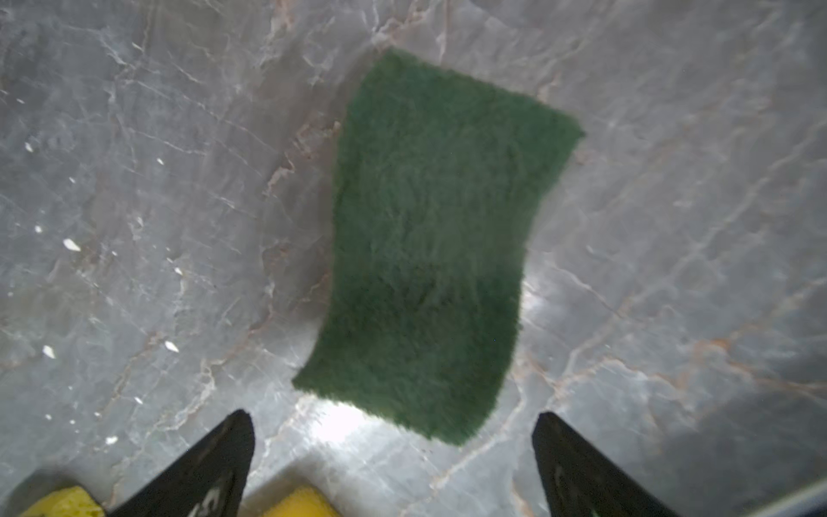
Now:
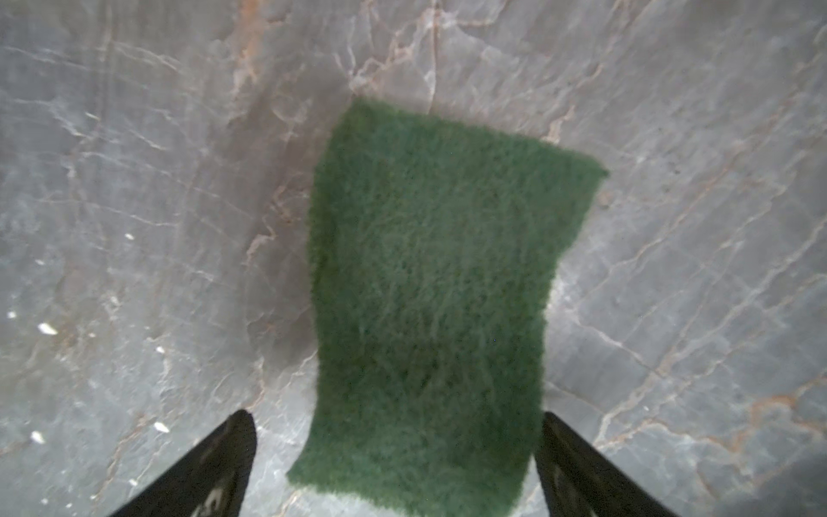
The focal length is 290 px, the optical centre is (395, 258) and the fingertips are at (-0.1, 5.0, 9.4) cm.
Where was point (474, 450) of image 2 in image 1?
[459, 365]
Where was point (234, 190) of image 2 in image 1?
[261, 125]
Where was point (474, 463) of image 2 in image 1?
[458, 377]
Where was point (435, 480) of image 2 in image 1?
[423, 391]
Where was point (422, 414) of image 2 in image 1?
[417, 328]
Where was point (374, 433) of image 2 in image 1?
[373, 343]
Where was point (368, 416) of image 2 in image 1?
[370, 327]
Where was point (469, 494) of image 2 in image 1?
[451, 406]
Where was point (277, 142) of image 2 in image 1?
[304, 85]
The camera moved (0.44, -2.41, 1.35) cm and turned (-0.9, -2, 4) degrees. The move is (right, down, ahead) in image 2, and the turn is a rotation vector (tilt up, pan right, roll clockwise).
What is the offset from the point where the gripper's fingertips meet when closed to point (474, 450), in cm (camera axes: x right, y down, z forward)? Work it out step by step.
Match in image 1: (459, 365)
Lens distortion: small
With the camera's turn undone = (459, 365) rotated by (0.9, 2, -4) degrees = (477, 356)
Disparity in y = 356 - 450 = -94 px
Pixels from centre = 356 - 258 = 98 px
Depth = (focal length * move down - pixels from centre * move ahead) / disparity = (290 * (-2.41) - 98 * 1.35) / (-94) = (-698.9 - 132.3) / (-94) = -831.2 / (-94) = 8.8 cm
Right of the camera: about 2.4 cm
Down from the camera: about 5.5 cm
From the fingertips = (right, down, depth) - fingertips = (2.4, 5.5, 8.8) - (-0.1, 5.0, 9.4) = (2.5, 0.5, -0.6) cm
If I closed now, would that point be between the fingertips? maybe
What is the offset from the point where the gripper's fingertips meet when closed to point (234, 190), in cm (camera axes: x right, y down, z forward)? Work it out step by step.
Match in image 1: (261, 125)
Lens distortion: small, but non-square pixels can throw off triangulation
Depth by eye: about 9.8 cm
Right of the camera = (x - centre x) * depth / focal length = (234 - 395) * 9.8 / 290 = -5.4 cm
Down from the camera = (y - centre y) * depth / focal length = (190 - 258) * 9.8 / 290 = -2.3 cm
From the fingertips = (right, down, depth) - fingertips = (-5.4, -2.3, 9.8) - (-0.1, 5.0, 9.4) = (-5.3, -7.3, 0.4) cm
If I closed now, would that point be between the fingertips? no
